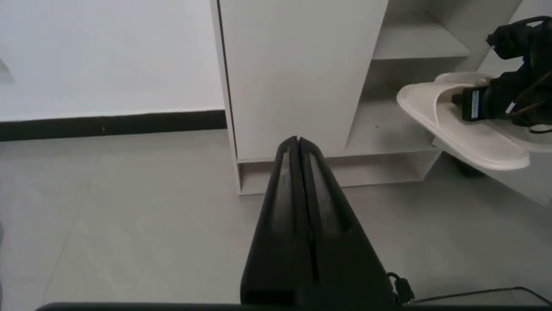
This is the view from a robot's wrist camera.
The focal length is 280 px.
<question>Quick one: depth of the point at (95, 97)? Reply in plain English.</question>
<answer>Seen from the camera, the point at (95, 97) lies at a depth of 55.2 centimeters.</answer>
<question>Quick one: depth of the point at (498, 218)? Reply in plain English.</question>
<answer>Seen from the camera, the point at (498, 218) lies at a depth of 53.2 centimeters.</answer>
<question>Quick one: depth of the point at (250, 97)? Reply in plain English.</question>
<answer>Seen from the camera, the point at (250, 97) lies at a depth of 36.1 centimeters.</answer>
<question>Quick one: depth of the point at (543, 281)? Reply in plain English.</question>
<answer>Seen from the camera, the point at (543, 281) lies at a depth of 46.4 centimeters.</answer>
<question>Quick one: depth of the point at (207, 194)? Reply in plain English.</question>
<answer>Seen from the camera, the point at (207, 194) lies at a depth of 53.7 centimeters.</answer>
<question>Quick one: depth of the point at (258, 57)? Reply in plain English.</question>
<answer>Seen from the camera, the point at (258, 57) lies at a depth of 32.3 centimeters.</answer>
